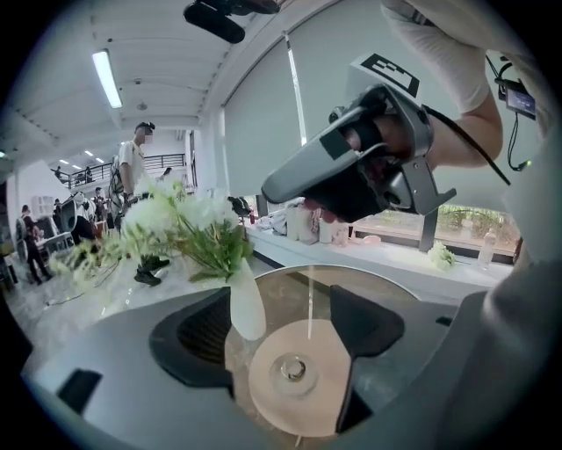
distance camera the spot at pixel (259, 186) 1.59 metres.
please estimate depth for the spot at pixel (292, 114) 1.00 metres.
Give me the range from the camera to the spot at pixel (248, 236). 1.64 metres.
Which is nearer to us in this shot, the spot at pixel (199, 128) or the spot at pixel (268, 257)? The spot at pixel (268, 257).
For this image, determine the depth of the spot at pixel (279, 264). 1.28 metres.
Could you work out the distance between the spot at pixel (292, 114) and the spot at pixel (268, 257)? 1.44 metres.
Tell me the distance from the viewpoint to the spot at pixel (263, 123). 1.30 metres.
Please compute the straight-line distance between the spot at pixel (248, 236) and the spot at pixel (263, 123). 1.37 metres.
